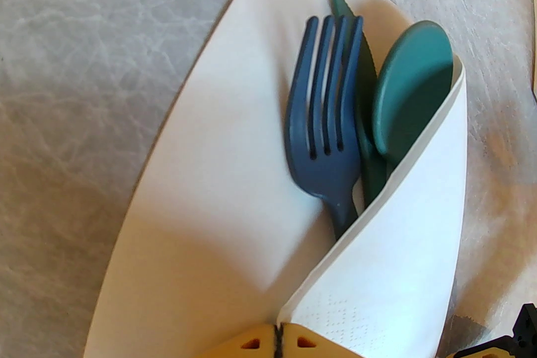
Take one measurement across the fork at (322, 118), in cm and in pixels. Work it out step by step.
Physical size ≈ 5.0 cm
Endpoints: (321, 199), (324, 18)
Size in pixels = √((324 - 321)² + (199 - 18)²) = 181 px
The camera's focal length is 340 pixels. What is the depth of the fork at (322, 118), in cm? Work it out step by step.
Depth = focal length × physical size / size in pixels = 340 × 5.0 / 181 = 9.4 cm
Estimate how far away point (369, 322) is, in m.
0.099
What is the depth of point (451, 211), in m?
0.109
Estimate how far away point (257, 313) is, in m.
0.090
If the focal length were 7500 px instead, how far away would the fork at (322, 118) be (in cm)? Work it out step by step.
Depth = focal length × physical size / size in pixels = 7500 × 5.0 / 181 = 207.2 cm
